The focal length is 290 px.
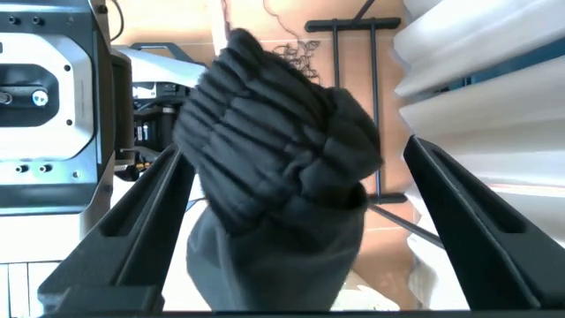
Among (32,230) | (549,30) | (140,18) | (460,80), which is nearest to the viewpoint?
(32,230)

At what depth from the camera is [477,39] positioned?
760mm

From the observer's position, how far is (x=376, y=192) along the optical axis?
1.22m

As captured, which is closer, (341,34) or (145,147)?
(145,147)

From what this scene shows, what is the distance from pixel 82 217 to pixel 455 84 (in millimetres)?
1017

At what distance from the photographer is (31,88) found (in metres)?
0.32

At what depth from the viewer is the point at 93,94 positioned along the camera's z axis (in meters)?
0.33

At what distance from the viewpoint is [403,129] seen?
48.15 inches

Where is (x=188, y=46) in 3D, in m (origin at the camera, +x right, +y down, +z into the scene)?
(-0.378, -0.463, 1.157)

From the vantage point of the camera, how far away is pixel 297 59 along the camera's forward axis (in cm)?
121.3

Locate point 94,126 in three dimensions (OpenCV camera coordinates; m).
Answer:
(-0.218, -0.038, 0.328)

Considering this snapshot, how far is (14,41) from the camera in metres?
0.30

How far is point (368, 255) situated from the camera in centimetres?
123.7

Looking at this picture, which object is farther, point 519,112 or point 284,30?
point 284,30

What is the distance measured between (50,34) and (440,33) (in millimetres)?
1056

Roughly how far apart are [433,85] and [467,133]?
8.88 inches

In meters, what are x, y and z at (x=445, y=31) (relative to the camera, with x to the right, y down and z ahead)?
(0.537, -0.419, 0.920)

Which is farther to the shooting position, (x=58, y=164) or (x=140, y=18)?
(x=140, y=18)

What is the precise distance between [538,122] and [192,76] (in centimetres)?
91.2

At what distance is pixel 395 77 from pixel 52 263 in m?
1.26

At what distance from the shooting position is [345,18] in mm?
1216

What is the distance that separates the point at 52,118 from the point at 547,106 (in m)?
0.85

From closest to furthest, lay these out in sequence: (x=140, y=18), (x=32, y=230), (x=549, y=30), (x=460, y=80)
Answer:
(x=32, y=230) → (x=549, y=30) → (x=460, y=80) → (x=140, y=18)
